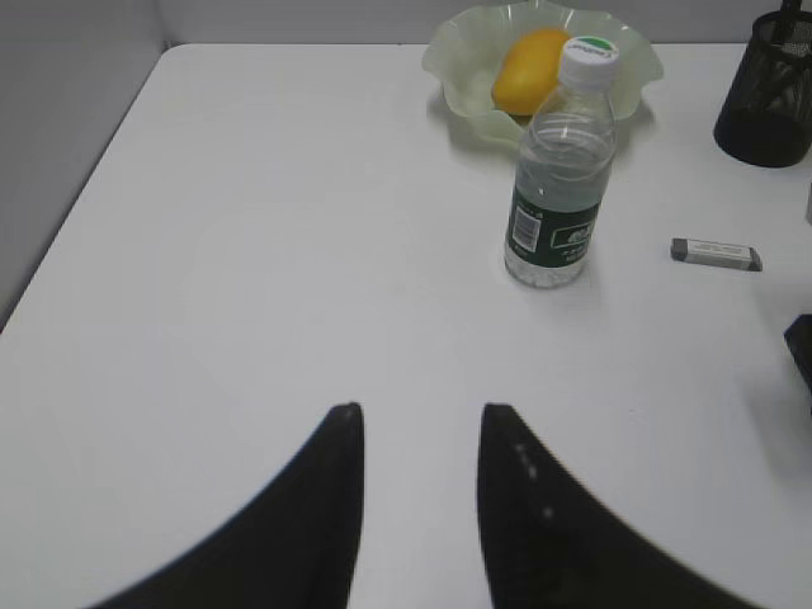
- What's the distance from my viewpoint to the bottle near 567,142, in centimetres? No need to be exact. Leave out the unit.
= 37
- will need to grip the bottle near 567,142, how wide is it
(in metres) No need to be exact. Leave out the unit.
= 0.06
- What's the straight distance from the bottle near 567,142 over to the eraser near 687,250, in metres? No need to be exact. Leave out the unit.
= 0.16
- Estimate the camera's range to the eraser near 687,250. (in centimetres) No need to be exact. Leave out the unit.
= 46
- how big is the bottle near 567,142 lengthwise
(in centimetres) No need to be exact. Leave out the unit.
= 17
